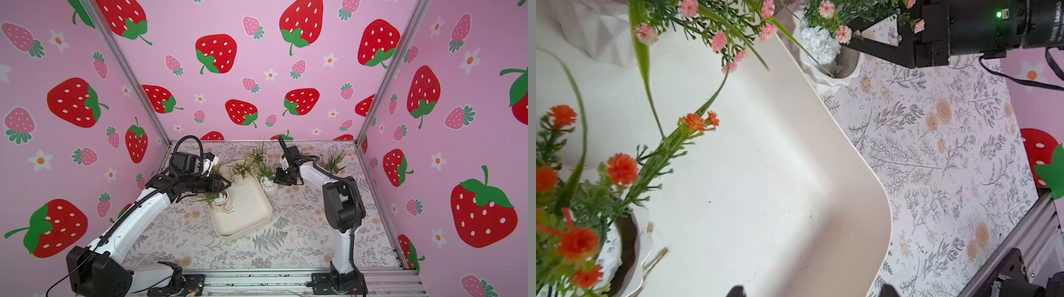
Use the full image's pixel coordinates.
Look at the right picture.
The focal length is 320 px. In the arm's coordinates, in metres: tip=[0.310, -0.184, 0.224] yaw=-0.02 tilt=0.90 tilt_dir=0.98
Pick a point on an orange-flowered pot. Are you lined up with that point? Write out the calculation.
Orange-flowered pot: at (579, 264)
Where the gripper would land if it went straight down: (676, 237)
Error right in the image ~ -0.060 m
Error up in the image ~ 0.009 m (measured in the arm's xy plane; from this camera angle, the point appears below the landing spot)
Image right, in the arm's axes = (cos(yaw), sin(yaw)) = (cos(-0.02), sin(-0.02)) = (1.000, -0.020)
Image up, in the arm's axes = (-sin(yaw), cos(yaw)) = (0.020, 1.000)
Move = error right * image right + error up * image up = -0.060 * (1.000, -0.020) + 0.009 * (0.020, 1.000) = (-0.060, 0.010) m
New position = tip + move = (0.310, -0.184) + (-0.060, 0.010) = (0.250, -0.174) m
Length of the move = sqrt((-0.060)**2 + 0.010**2) = 0.061 m
Lined up (within 0.02 m)? 0.061 >= 0.02, so no
